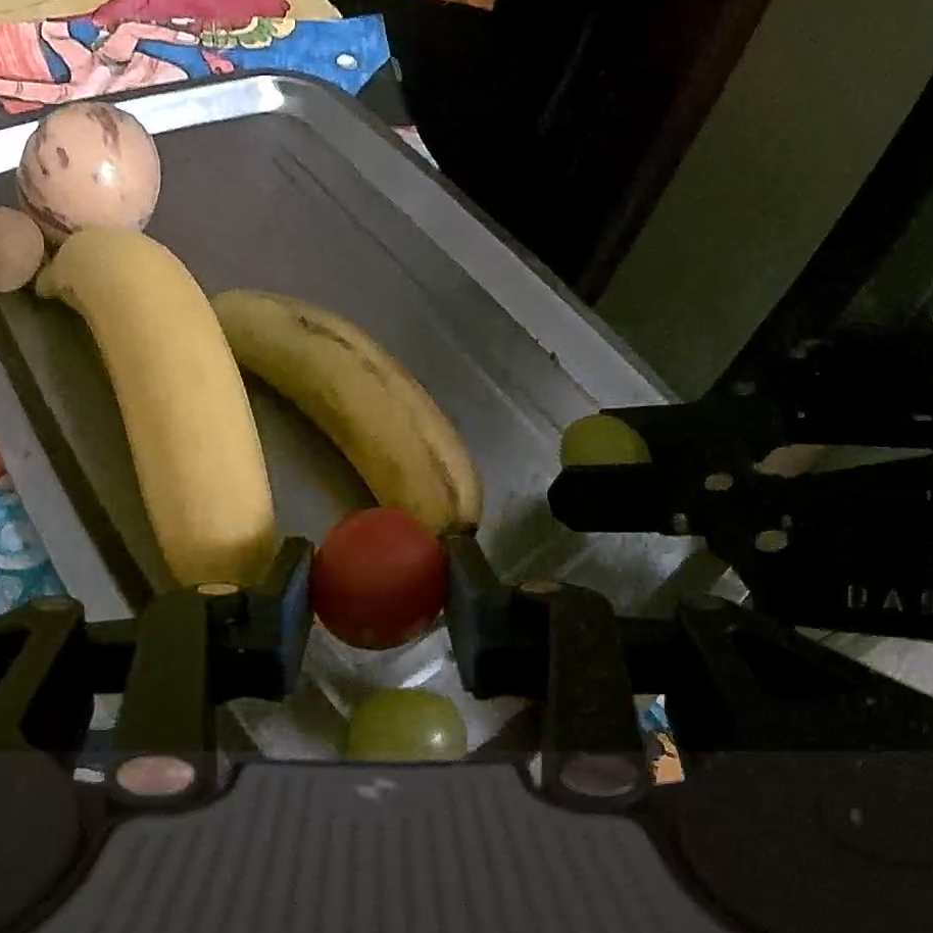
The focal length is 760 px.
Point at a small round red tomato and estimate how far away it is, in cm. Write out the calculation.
Pixel: (379, 580)
Edges: (379, 508), (379, 648)
Size in pixels = 648 - 508 = 140 px
Actual size ≈ 2.8 cm
Distance = focal length · actual size / size in pixels = 760 · 2.8 / 140 = 15.2 cm
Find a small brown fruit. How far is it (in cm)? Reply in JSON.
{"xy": [4, 248], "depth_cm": 21.9}
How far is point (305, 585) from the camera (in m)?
0.135
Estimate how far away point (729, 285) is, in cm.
76.1
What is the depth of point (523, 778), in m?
0.059
